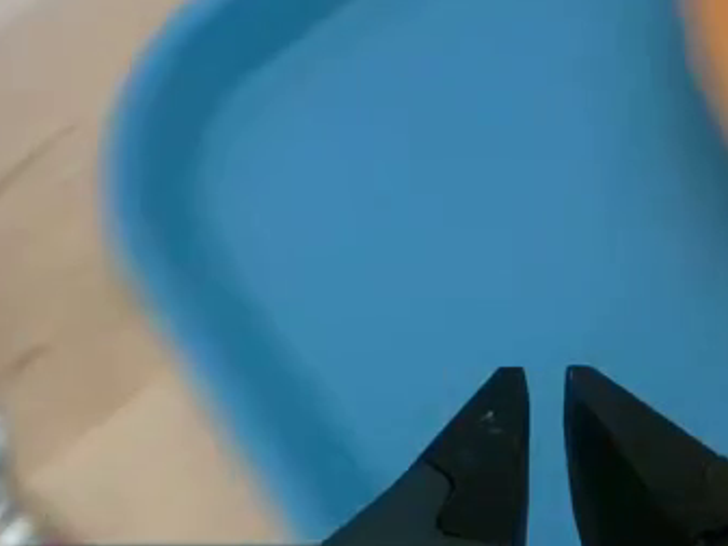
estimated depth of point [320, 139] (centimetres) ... 24
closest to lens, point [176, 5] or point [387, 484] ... point [387, 484]
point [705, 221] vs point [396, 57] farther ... point [396, 57]
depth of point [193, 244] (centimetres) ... 25
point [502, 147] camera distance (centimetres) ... 22
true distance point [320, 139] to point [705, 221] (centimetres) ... 13
